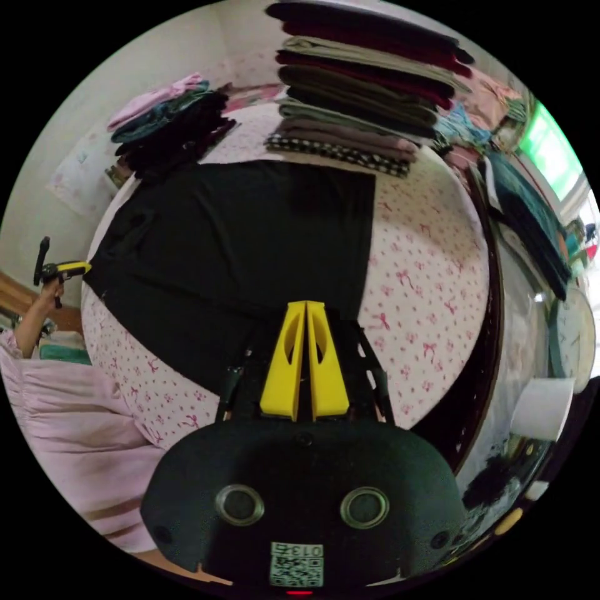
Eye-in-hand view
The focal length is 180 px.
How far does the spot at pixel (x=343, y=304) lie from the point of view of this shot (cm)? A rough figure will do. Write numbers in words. Twenty-seven centimetres.
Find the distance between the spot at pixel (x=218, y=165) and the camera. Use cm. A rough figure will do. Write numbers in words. Thirty-nine centimetres.
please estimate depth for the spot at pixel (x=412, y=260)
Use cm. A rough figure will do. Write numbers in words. Twenty-eight centimetres.
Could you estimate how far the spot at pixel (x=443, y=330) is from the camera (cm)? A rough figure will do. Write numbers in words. Twenty-four centimetres.
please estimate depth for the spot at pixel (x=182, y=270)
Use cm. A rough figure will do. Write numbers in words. Thirty centimetres.
